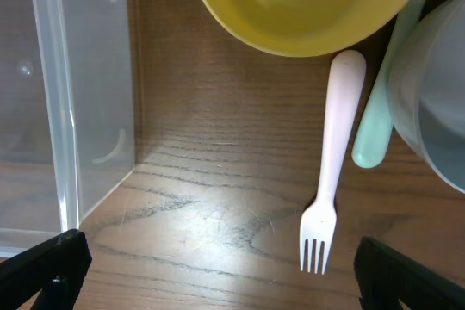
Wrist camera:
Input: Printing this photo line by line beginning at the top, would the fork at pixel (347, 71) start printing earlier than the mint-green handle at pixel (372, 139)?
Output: yes
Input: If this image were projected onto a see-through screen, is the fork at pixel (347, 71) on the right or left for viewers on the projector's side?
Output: right
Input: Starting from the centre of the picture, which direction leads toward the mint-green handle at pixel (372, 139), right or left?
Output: right
